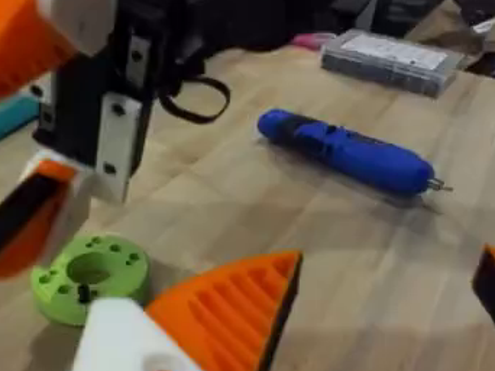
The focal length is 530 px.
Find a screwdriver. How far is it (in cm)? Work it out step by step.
Location: (382, 164)
Edges: (258, 124), (450, 188)
Apparent size = √((450 − 258)² + (188 − 124)²) = 202 px
True size ≈ 22.3 cm
Depth = focal length × true size / apparent size = 530 × 22.3 / 202 = 58.5 cm
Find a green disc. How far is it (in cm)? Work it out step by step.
Location: (99, 270)
Edges: (35, 297), (147, 257)
Apparent size = √((147 − 35)² + (297 − 257)²) = 119 px
True size ≈ 8.7 cm
Depth = focal length × true size / apparent size = 530 × 8.7 / 119 = 38.7 cm
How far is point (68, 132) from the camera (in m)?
0.296
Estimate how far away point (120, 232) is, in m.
0.474
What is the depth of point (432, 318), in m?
0.411
